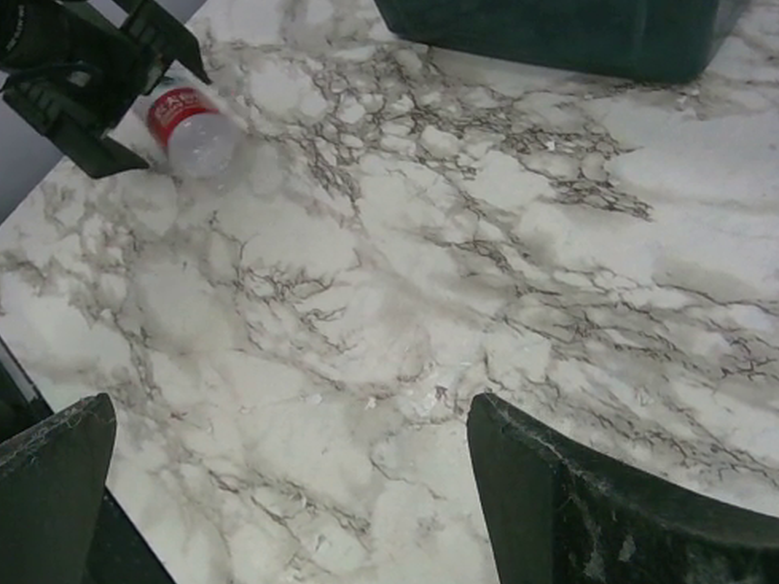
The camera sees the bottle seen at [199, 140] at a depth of 51cm.
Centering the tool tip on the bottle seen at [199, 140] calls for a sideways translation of 8cm left.
